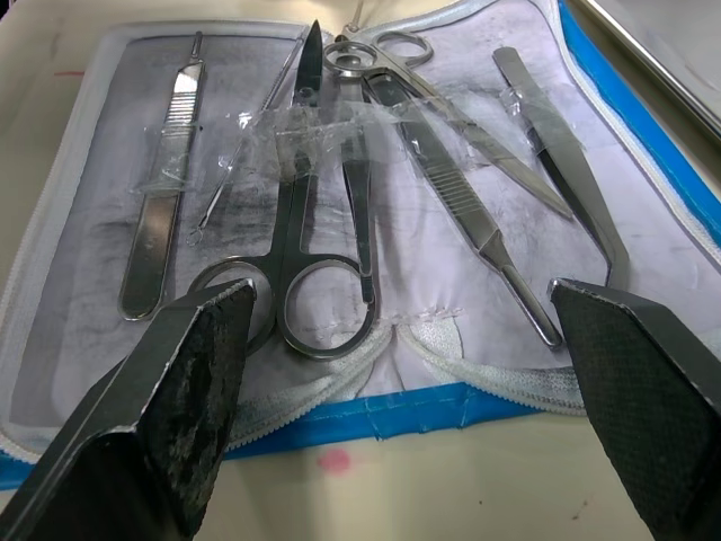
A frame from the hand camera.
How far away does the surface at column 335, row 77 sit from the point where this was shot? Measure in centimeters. Depth: 15.8 centimeters.
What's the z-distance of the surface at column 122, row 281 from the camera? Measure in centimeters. Maybe 10.6 centimeters.
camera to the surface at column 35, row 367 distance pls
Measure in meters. The surface at column 35, row 367 sits about 0.095 meters away.
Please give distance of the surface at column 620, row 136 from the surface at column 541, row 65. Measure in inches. Close to 1.7 inches.
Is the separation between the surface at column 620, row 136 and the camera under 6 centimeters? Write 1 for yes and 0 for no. 0
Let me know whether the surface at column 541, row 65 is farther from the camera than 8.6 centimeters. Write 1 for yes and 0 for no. 1
